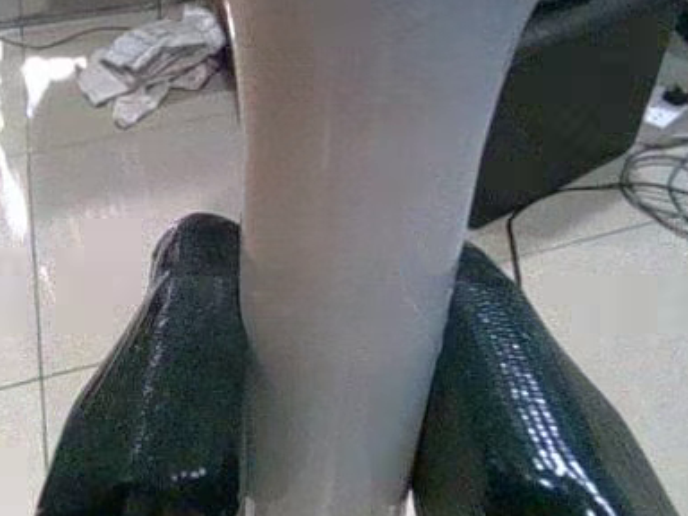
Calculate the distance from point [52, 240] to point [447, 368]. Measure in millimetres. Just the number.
1106
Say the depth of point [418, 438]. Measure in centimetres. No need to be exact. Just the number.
8
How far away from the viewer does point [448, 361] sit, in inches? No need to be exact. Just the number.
3
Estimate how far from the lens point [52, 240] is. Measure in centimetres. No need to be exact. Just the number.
108
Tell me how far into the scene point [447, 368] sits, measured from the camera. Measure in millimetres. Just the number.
73
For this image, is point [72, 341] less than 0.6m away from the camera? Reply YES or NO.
NO
